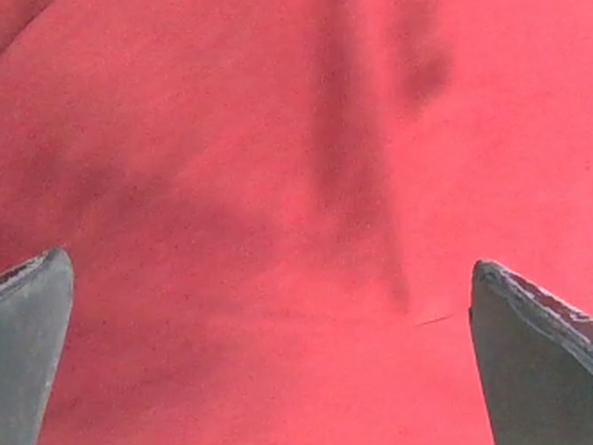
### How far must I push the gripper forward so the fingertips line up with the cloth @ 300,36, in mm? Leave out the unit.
115

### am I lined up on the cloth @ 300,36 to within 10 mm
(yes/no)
no

